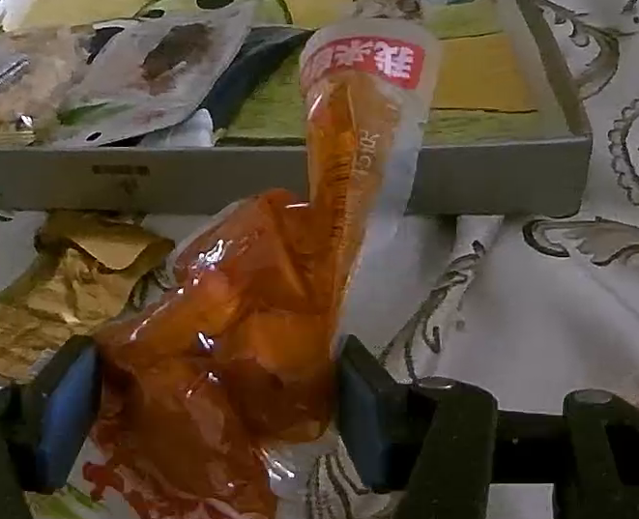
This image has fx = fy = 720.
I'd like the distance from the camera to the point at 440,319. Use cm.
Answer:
Roughly 23.6 centimeters.
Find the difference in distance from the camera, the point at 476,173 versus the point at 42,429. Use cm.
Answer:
by 18.2 centimeters
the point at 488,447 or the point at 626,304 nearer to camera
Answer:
Pretty sure it's the point at 488,447.
